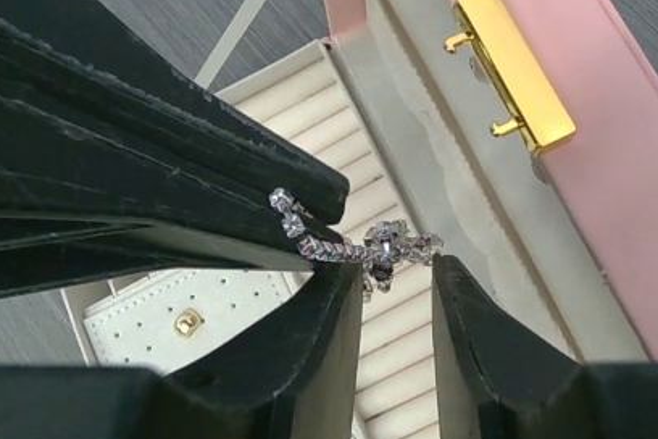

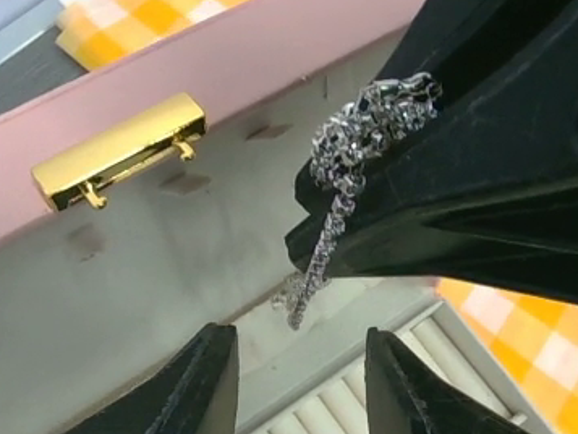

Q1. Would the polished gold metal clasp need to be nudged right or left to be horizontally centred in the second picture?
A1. right

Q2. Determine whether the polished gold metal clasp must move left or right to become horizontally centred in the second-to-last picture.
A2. left

